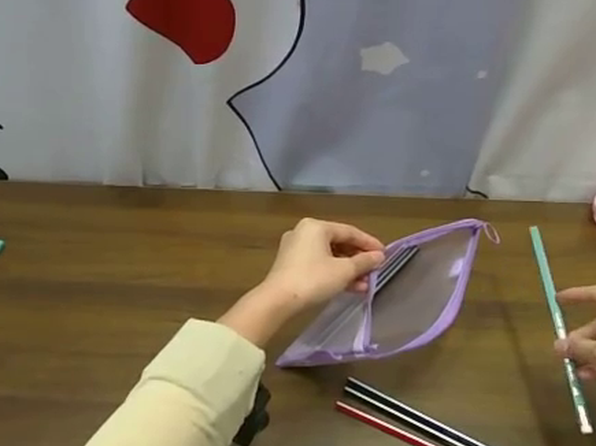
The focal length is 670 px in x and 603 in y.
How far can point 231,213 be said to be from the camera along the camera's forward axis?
770 millimetres

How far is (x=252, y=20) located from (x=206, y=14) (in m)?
0.044

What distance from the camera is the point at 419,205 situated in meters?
0.775

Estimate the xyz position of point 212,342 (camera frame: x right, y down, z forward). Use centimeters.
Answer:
(-5.3, 8.2, 41.3)

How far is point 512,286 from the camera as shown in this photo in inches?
26.32

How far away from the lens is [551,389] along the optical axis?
574 mm

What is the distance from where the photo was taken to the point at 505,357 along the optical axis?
598 millimetres

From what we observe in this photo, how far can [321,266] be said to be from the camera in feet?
1.573

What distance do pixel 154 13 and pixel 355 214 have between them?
321 mm

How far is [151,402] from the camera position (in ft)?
1.245

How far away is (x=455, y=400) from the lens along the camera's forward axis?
562mm

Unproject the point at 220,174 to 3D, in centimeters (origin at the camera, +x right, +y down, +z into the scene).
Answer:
(-9.1, -6.3, 78.7)

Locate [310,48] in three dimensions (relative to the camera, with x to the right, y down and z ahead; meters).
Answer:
(0.013, -0.191, 0.667)

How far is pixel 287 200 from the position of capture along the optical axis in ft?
2.602
